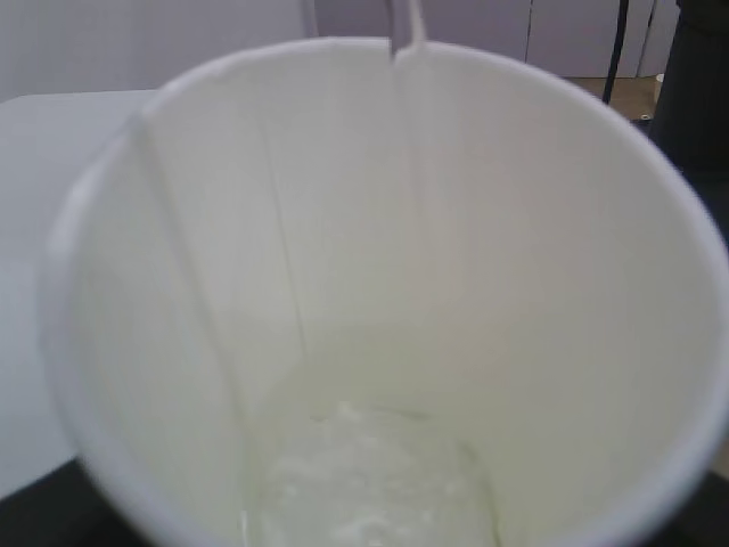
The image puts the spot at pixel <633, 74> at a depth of 1.87 m.
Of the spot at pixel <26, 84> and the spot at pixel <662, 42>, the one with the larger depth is the spot at pixel <662, 42>.
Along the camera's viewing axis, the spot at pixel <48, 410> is 0.29 m out.
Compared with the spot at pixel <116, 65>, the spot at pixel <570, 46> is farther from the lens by 0.92 m.
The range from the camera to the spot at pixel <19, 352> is 0.32 m.
